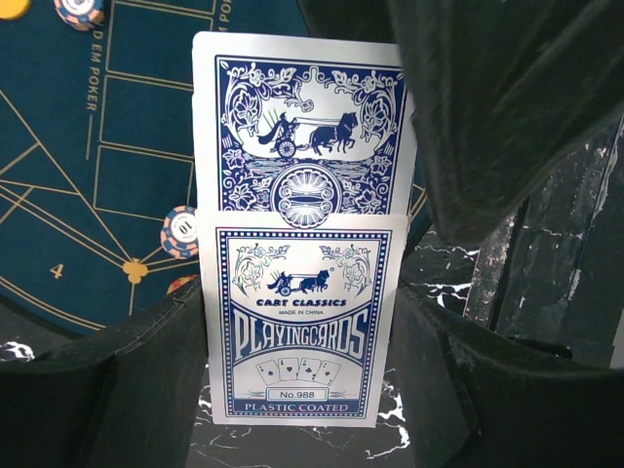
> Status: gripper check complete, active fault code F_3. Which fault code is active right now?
The active fault code is F_3.
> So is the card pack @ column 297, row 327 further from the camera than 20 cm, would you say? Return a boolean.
False
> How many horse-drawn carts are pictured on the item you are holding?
There are two horse-drawn carts pictured on it.
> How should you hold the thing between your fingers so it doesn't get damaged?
Gently, by its side edges.
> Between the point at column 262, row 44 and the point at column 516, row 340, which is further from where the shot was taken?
The point at column 516, row 340.
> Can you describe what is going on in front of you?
You are holding a blue and white pack of playing cards between two dark gripper fingers. Behind it is a dark blue poker mat with gold lines and a few chips, lying on a black surface with white marbling. A large dark shape hangs into view at the upper right.
